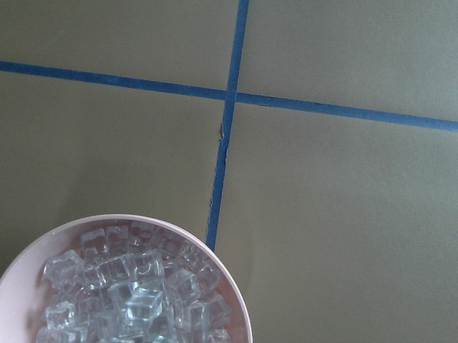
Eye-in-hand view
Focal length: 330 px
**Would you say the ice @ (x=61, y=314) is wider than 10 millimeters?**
yes

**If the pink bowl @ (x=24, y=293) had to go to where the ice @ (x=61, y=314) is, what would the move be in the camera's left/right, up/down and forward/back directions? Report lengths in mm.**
right 28, then down 19, then forward 5

